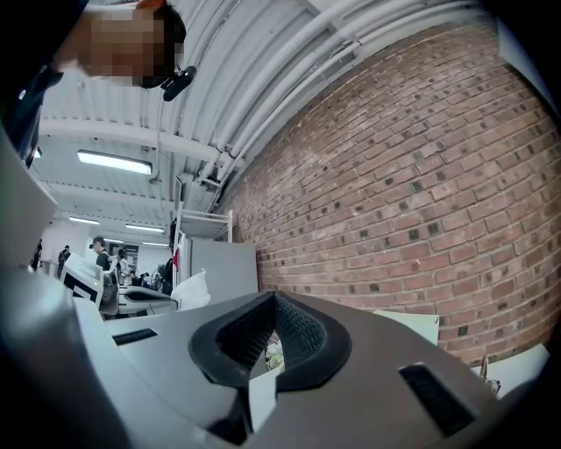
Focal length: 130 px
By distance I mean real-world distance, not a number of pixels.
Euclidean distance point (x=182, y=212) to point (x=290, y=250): 1.17 m
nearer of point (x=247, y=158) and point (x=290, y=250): Point (x=290, y=250)
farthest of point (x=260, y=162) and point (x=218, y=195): Point (x=218, y=195)
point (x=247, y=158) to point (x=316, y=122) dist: 0.96 m
